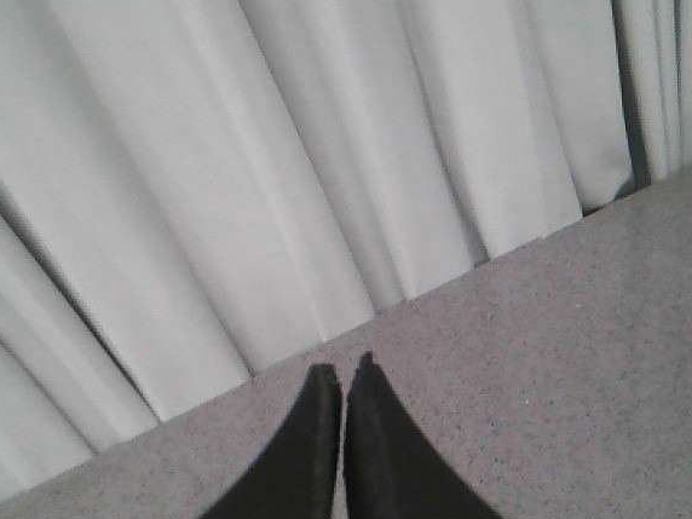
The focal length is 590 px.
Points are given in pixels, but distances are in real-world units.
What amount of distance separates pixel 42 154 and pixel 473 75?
405 millimetres

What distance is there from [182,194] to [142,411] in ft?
0.786

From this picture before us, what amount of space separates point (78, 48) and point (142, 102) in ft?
0.213

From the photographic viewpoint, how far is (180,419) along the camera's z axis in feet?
2.148

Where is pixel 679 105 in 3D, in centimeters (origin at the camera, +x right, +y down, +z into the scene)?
(41.0, -18.9, 73.5)

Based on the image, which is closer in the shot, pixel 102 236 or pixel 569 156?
pixel 102 236

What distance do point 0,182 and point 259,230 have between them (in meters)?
0.229

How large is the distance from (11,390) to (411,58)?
0.503 m

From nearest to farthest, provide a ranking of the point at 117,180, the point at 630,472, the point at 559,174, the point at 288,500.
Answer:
the point at 288,500 < the point at 630,472 < the point at 117,180 < the point at 559,174

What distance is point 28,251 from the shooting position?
53.8 cm

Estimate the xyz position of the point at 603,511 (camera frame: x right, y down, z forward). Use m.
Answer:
(0.188, 0.184, 0.448)

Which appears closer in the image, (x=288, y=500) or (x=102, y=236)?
(x=288, y=500)

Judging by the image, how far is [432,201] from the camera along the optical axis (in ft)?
2.141

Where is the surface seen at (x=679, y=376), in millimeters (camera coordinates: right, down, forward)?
(286, 100, 522)

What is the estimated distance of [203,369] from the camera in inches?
25.30

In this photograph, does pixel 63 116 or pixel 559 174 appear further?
pixel 559 174

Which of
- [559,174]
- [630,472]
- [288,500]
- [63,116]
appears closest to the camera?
[288,500]

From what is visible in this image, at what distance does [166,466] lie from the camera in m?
0.606

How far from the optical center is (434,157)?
636 mm

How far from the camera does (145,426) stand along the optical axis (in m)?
0.650

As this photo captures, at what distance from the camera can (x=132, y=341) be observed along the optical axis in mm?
594

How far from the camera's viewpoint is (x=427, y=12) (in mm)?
565

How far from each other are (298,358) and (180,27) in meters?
0.367
